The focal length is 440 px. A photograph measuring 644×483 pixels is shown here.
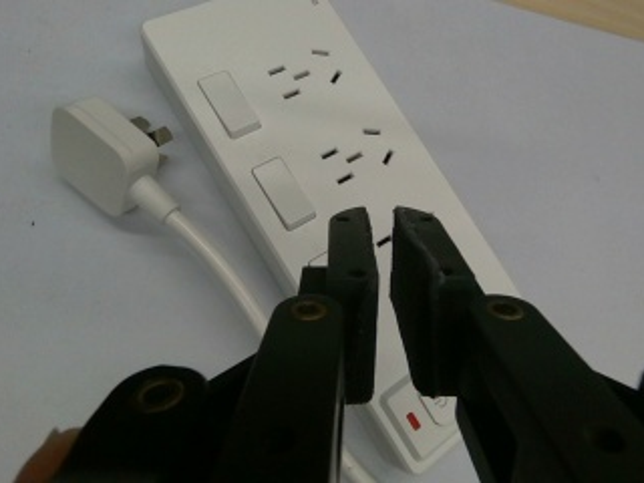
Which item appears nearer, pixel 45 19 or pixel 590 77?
pixel 45 19

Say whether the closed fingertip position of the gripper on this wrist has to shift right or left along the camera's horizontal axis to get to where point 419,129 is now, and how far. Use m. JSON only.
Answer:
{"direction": "right", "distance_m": 0.035}

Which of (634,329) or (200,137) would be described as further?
(634,329)

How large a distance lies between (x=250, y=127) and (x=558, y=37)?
217 mm

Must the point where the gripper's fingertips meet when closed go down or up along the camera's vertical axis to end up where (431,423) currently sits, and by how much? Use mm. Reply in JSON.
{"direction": "down", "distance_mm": 68}

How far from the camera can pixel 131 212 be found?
189 millimetres

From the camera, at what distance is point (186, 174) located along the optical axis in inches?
7.82

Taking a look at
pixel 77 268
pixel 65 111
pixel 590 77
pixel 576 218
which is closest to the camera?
pixel 65 111

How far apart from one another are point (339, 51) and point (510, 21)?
0.438 ft

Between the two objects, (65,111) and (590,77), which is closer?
(65,111)

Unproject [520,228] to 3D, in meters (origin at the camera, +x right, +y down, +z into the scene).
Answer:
(0.105, -0.007, 0.225)

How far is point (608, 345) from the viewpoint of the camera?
0.218 metres

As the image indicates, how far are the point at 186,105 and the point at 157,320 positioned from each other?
3.47 inches

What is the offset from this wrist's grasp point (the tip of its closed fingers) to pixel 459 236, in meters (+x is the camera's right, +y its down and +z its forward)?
(0.044, -0.004, 0.079)

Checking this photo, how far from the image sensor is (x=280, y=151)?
18.4 centimetres

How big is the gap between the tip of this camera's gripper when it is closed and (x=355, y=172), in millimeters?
84

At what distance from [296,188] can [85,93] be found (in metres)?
0.105

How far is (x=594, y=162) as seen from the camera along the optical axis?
24.7 centimetres

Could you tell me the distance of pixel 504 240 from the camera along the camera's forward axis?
0.221 meters

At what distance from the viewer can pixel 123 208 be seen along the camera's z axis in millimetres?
175

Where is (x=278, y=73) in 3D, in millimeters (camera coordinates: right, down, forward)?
(-19, -74, 194)

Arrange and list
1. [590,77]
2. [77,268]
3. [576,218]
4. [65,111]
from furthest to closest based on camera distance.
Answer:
[590,77] → [576,218] → [77,268] → [65,111]

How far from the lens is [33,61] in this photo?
198mm

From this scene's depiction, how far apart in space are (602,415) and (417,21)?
24.8cm

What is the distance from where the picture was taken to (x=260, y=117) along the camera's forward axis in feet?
0.612

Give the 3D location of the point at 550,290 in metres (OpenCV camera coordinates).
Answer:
(0.119, 0.026, 0.219)

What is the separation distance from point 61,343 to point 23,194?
0.062m
